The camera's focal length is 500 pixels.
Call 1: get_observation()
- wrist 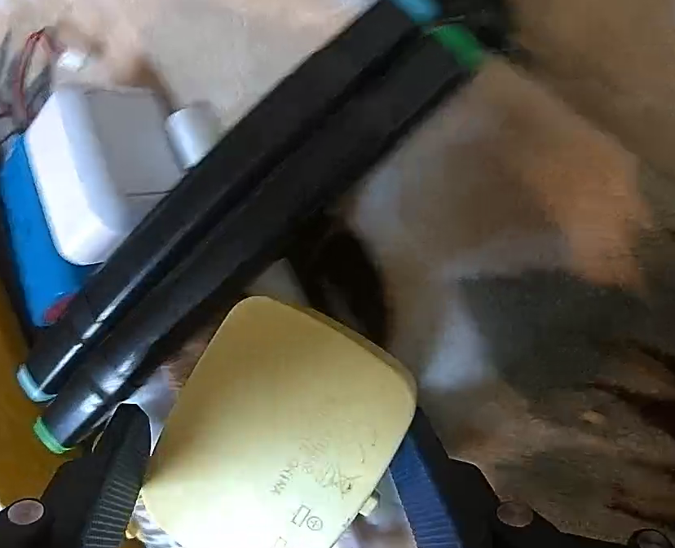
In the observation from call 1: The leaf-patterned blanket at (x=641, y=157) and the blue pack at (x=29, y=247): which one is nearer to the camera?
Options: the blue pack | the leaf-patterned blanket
the leaf-patterned blanket
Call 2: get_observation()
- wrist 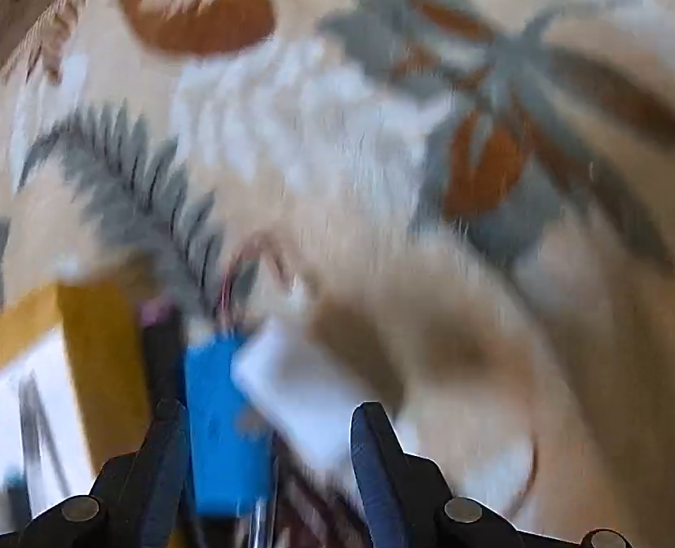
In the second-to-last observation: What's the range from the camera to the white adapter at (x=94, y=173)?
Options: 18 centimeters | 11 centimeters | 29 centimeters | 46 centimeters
11 centimeters
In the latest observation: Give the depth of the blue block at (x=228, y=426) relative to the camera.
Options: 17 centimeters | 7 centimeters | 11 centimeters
17 centimeters
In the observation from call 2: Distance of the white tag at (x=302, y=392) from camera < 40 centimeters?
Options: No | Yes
Yes
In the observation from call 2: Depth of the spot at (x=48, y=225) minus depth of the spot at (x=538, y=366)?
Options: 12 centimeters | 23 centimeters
12 centimeters
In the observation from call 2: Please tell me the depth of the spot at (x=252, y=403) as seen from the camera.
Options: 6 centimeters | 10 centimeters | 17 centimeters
17 centimeters
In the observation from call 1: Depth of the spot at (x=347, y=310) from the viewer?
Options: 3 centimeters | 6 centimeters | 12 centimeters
12 centimeters
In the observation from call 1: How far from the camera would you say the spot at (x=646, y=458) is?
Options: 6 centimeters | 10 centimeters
10 centimeters
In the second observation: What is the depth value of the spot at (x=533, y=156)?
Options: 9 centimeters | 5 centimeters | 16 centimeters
16 centimeters
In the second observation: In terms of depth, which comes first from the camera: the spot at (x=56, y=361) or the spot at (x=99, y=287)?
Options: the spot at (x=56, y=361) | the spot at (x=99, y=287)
the spot at (x=99, y=287)
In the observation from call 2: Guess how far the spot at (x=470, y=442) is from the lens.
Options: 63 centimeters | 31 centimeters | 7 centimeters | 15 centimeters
15 centimeters
